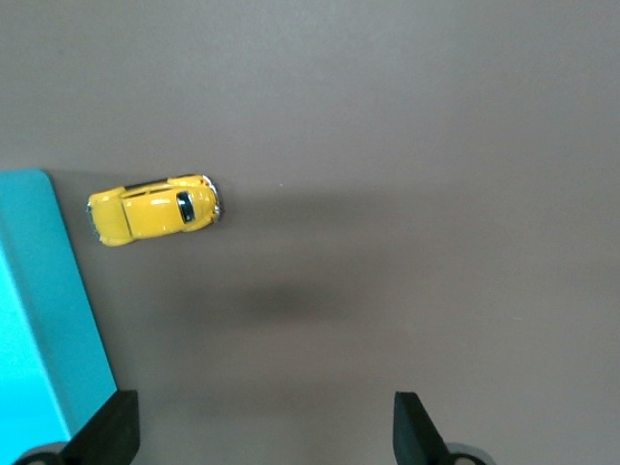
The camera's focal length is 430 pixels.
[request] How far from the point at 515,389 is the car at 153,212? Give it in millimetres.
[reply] 400
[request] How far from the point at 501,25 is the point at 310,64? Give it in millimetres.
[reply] 157
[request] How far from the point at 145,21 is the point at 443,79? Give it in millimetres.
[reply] 245
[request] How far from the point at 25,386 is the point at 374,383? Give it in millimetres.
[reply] 351
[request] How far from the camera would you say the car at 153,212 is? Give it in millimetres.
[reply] 349
